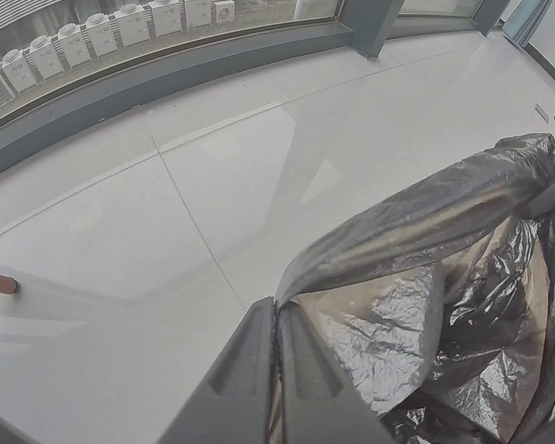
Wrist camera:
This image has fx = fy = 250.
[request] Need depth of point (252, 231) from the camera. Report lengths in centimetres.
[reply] 37.3 cm.
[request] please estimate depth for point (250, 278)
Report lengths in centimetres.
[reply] 34.9 cm.
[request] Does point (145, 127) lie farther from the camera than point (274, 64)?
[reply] Nope.
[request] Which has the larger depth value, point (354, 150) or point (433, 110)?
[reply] Point (433, 110).
